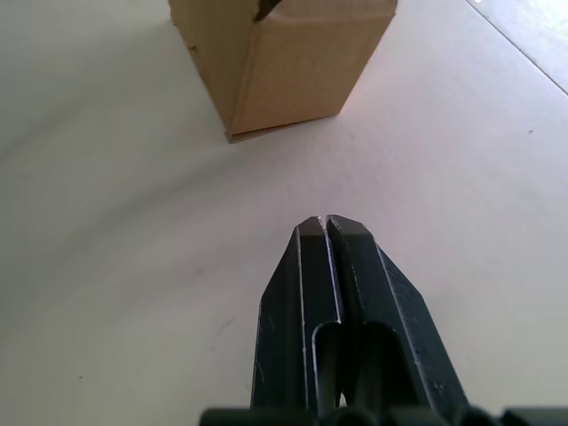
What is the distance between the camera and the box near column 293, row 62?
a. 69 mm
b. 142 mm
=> b
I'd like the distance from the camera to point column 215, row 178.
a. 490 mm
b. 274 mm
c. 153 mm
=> c
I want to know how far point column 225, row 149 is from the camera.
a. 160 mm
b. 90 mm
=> a
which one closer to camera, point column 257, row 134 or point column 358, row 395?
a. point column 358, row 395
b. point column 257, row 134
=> a
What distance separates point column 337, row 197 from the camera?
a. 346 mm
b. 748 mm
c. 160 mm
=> c
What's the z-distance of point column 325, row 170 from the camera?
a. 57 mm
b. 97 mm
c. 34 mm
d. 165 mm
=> d
